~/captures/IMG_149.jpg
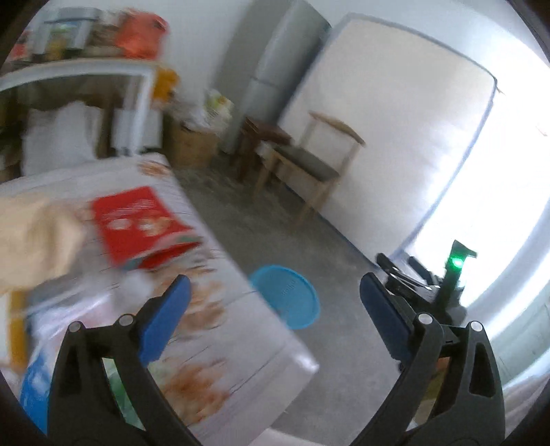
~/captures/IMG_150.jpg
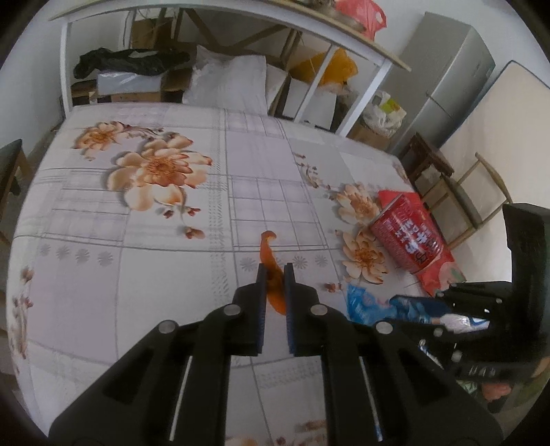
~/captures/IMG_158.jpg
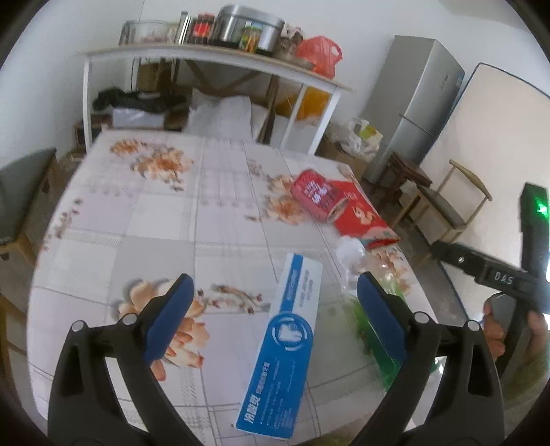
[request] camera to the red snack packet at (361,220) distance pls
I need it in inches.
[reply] 16.2 inches from the camera.
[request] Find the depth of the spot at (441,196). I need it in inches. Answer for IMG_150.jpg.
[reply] Maybe 49.6 inches.
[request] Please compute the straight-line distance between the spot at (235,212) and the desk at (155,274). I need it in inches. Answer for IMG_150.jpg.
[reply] It comes to 3.8 inches.
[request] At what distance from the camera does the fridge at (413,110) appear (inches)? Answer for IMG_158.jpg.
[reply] 53.1 inches from the camera.
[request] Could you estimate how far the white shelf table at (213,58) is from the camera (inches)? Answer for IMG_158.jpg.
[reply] It's about 22.1 inches away.
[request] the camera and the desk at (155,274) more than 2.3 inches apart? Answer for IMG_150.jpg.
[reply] Yes.
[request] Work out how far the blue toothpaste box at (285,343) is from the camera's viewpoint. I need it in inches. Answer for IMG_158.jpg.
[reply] That's 6.3 inches.
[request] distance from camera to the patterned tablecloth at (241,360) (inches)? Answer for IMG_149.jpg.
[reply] About 8.3 inches.
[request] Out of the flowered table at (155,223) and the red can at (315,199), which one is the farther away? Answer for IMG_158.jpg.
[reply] My answer is the red can.
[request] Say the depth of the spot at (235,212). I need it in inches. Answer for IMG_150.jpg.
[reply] 8.0 inches from the camera.
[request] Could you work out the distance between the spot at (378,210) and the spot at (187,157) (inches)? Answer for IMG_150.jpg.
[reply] 10.9 inches
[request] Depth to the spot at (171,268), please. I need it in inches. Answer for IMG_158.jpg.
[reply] Roughly 8.5 inches from the viewpoint.
